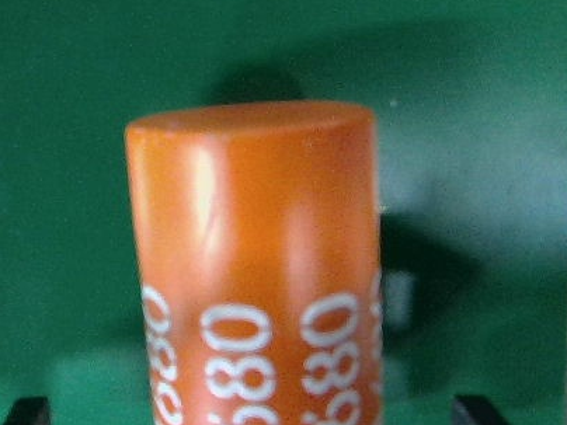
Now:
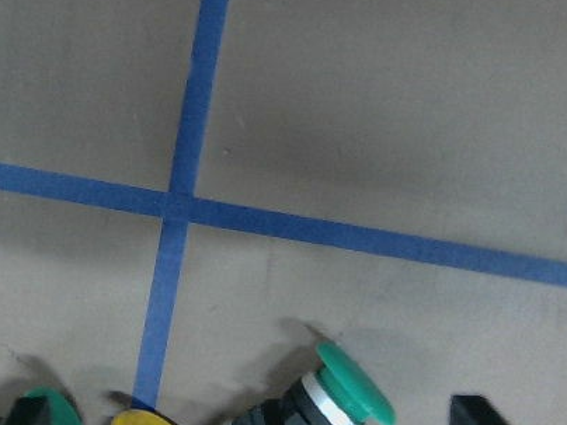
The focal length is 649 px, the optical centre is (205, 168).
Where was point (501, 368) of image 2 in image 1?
out of view
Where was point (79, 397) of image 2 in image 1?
out of view
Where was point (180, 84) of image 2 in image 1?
out of view
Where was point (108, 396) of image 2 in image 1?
out of view
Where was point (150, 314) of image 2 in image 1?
out of view
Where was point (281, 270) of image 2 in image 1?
out of view
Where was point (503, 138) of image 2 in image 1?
out of view
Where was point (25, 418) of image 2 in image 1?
on the gripper
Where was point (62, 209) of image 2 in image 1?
out of view
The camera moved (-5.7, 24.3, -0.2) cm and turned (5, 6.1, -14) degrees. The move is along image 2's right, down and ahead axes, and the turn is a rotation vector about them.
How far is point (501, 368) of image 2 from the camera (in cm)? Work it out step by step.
Match in image 1: out of view, so can't triangulate
Depth ≈ 26.4 cm
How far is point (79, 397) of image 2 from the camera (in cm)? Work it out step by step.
Match in image 1: out of view, so can't triangulate
Depth ≈ 25.7 cm
